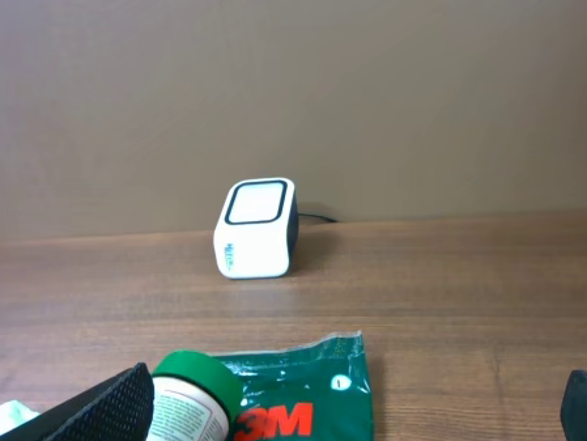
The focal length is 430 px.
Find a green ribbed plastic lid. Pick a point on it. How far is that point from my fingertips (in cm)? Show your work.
Where the fingertips would meet: at (357, 390), depth: about 9.5 cm
Green ribbed plastic lid: at (188, 365), depth: about 28.0 cm
Ahead = object depth - fingertip depth = 28.0 - 9.5 = 18.5 cm
Right of the fingertips: about -11.2 cm
Down from the fingertips: about 5.2 cm
Straight-line distance = sqrt(ahead^2 + right^2 + down^2) = sqrt(18.5^2 + (-11.2)^2 + 5.2^2) = 22.2 cm
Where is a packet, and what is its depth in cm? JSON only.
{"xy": [302, 429], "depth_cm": 29.0}
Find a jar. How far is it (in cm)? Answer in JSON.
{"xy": [198, 398], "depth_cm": 26.5}
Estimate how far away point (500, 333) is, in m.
0.386
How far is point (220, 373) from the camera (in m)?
0.285
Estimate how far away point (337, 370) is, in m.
0.338
